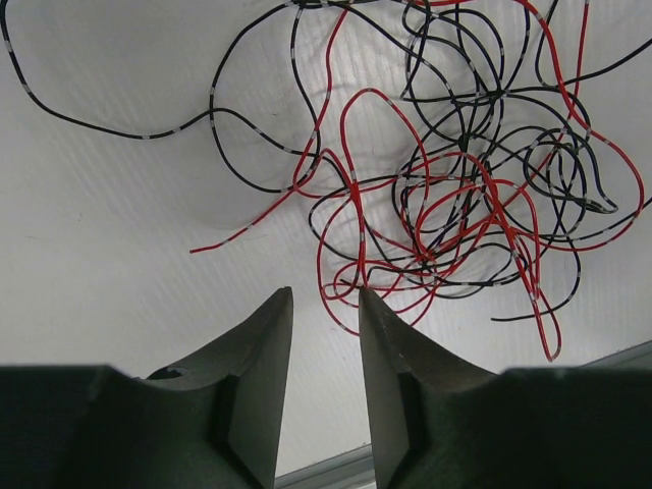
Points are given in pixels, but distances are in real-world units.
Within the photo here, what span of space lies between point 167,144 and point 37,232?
74mm

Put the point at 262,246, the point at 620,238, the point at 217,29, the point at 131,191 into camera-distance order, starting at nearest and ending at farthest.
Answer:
the point at 217,29
the point at 131,191
the point at 262,246
the point at 620,238

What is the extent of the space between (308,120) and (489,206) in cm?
10.4

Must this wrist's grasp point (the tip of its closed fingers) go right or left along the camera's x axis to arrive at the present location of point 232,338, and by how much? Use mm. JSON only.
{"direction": "left", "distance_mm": 21}

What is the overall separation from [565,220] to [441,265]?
0.248 feet

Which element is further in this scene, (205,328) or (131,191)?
(205,328)

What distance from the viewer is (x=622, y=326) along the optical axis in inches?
10.40

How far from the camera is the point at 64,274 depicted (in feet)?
0.626

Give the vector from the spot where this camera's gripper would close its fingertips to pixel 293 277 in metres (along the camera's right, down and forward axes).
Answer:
(-0.016, -0.003, 0.061)

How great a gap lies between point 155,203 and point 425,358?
0.148m

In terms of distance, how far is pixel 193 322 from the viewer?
8.37 inches

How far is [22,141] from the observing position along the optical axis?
164 millimetres

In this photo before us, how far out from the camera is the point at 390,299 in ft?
0.741

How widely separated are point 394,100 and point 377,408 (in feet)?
0.440

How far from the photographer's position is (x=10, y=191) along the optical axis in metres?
0.171

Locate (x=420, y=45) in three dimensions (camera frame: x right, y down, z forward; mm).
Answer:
(40, -89, 172)

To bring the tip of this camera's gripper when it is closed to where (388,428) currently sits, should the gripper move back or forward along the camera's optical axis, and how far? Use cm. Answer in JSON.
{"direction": "back", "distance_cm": 6.4}

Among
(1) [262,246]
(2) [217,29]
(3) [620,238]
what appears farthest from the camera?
(3) [620,238]

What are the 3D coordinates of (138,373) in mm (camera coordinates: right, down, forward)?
(-106, 68, 221)

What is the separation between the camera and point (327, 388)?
24.7cm

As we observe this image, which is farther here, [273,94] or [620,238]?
[620,238]

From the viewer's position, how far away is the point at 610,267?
0.791ft

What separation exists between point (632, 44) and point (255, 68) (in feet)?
0.575

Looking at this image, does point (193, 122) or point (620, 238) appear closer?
point (193, 122)

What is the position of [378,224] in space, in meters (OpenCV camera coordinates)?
(0.025, -0.013, 0.205)

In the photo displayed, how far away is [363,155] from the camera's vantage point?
188mm

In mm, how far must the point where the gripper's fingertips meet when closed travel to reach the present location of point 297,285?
65
